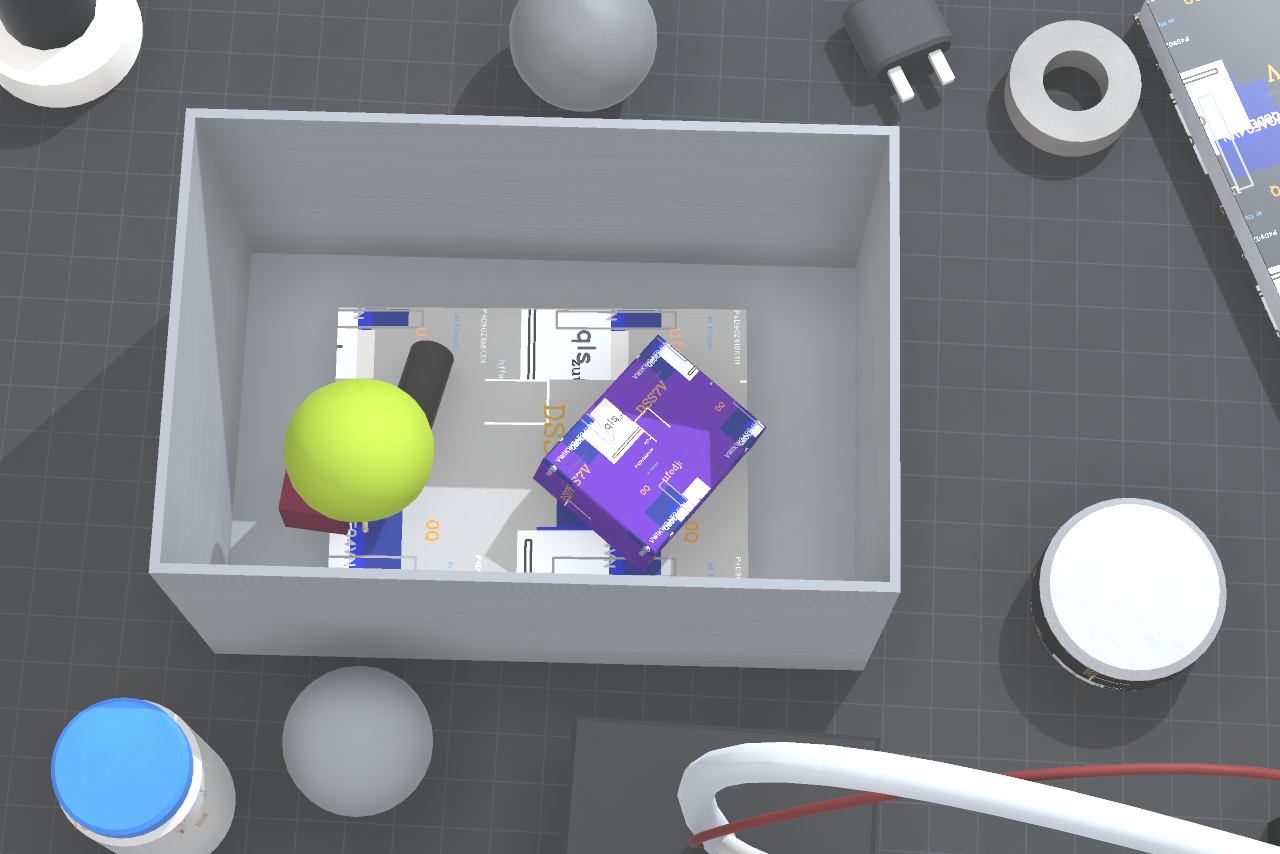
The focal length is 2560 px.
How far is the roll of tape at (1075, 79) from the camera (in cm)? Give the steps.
Actual size ≈ 6.8 cm
Endpoints: (1051, 152), (1094, 24)
Size in pixels = √((1094 - 1051)² + (152 - 24)²) = 135 px
Distance from the camera = focal length · actual size / size in pixels = 2560 · 6.8 / 135 = 128.9 cm
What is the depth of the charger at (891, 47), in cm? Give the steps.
Actual size ≈ 4.4 cm
Endpoints: (863, 62), (944, 21)
Size in pixels = √((944 - 863)² + (62 - 21)²) = 91 px
Distance from the camera = focal length · actual size / size in pixels = 2560 · 4.4 / 91 = 123.8 cm
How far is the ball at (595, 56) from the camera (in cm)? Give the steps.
Actual size ≈ 6.7 cm
Endpoints: (512, 56), (654, 56)
Size in pixels = 654 - 512 = 142 px
Distance from the camera = focal length · actual size / size in pixels = 2560 · 6.7 / 142 = 120.8 cm
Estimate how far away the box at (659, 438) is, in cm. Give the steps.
Actual size ≈ 8.7 cm
Endpoints: (585, 523), (711, 380)
Size in pixels = √((711 - 585)² + (523 - 380)²) = 191 px
Distance from the camera = focal length · actual size / size in pixels = 2560 · 8.7 / 191 = 116.6 cm
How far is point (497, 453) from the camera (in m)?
1.190
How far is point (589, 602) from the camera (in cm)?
105.4
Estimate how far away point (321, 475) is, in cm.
108.6
